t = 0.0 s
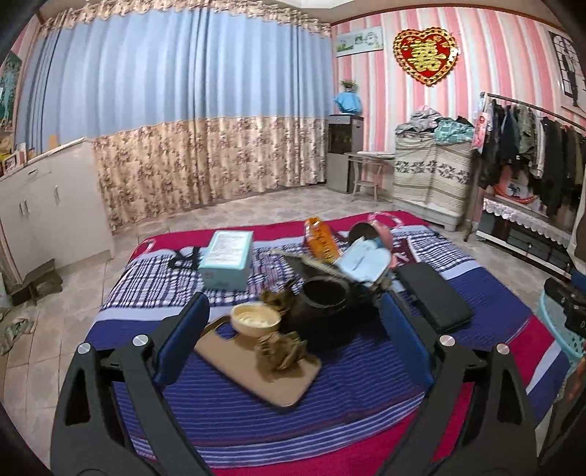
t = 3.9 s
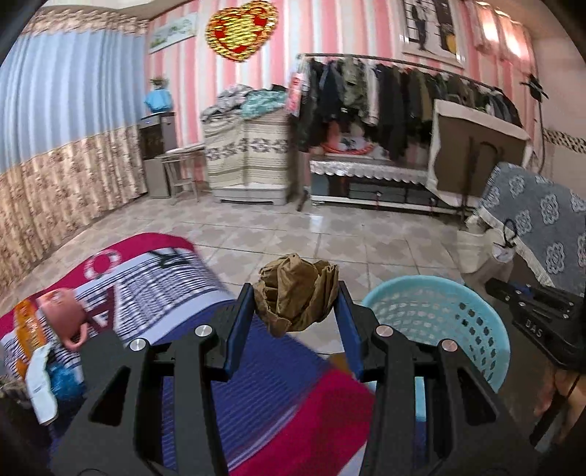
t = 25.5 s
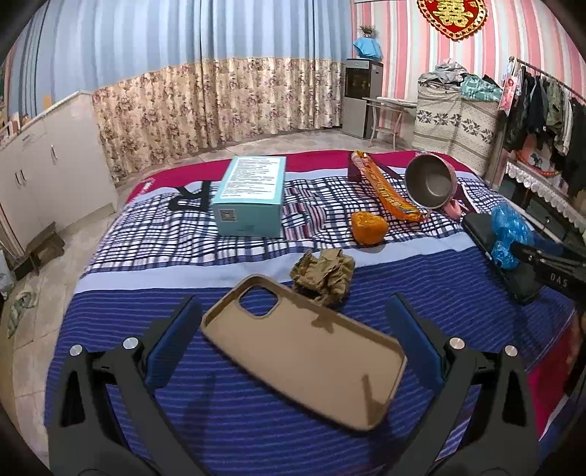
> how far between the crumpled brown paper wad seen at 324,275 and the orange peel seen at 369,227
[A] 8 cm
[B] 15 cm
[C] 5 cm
A
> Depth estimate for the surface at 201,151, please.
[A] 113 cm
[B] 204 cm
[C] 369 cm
B
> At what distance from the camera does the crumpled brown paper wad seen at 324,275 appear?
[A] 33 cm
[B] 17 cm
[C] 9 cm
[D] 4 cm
B
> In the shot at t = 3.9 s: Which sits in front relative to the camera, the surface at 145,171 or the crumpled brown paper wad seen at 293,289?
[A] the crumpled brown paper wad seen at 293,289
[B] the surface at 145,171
A
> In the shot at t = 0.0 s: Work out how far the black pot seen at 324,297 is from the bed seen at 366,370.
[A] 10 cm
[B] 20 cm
A
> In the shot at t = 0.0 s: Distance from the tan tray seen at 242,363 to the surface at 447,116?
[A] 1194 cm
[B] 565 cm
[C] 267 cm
C
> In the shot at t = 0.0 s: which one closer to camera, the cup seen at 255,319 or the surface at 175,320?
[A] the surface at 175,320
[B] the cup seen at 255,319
A
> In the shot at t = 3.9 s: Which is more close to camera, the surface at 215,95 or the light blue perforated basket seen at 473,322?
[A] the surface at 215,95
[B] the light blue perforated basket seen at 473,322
B
